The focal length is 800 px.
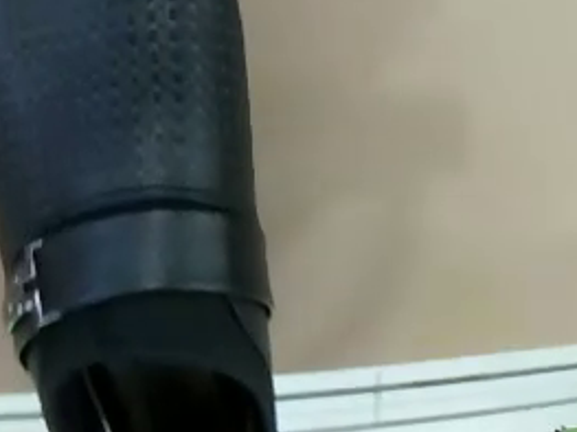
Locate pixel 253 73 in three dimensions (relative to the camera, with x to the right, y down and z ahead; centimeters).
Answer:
(-1.2, -5.0, 27.7)

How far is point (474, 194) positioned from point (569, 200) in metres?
0.04

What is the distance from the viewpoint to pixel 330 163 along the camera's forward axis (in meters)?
0.29

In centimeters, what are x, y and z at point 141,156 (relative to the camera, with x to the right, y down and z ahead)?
(-3.9, -1.6, 20.8)

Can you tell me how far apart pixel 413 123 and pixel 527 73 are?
0.160 ft

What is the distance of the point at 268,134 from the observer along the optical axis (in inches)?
11.27

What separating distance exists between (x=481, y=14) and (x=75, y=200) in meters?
0.16

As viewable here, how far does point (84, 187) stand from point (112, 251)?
0.02 meters

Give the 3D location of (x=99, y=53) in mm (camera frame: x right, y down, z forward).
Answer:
(-52, -45, 212)

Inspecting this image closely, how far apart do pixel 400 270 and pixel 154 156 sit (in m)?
0.14

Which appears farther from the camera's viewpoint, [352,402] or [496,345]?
[352,402]

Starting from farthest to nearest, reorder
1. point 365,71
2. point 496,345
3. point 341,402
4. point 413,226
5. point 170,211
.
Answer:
point 341,402 > point 496,345 > point 413,226 > point 365,71 > point 170,211

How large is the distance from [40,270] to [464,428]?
1.287ft

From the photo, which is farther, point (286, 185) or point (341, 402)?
point (341, 402)

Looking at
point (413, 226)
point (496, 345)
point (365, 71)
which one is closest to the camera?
point (365, 71)

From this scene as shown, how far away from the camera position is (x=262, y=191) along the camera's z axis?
294 mm

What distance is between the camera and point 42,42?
21.7 cm

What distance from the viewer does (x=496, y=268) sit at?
32.2 centimetres

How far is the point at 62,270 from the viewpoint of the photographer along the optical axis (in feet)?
0.68

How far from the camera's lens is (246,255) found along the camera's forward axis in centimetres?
22.0

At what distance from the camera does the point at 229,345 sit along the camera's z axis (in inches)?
8.13

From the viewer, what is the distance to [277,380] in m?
0.49
